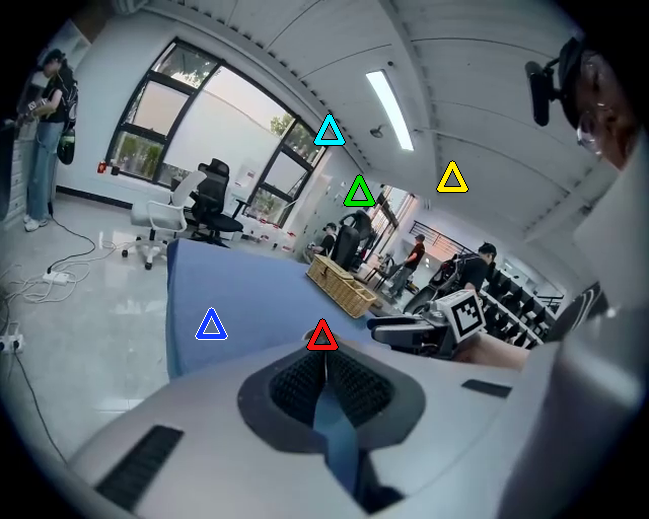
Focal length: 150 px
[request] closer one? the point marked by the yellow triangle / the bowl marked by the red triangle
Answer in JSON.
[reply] {"estimate": "bowl marked by the red triangle"}
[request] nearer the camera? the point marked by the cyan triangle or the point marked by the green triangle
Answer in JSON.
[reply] {"estimate": "point marked by the cyan triangle"}
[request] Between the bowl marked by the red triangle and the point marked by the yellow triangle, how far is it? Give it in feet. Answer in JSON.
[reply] {"estimate_ft": 10.8}
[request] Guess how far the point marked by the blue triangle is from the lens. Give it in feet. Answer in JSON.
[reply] {"estimate_ft": 0.8}
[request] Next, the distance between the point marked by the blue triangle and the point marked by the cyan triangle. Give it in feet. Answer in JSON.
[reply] {"estimate_ft": 11.9}
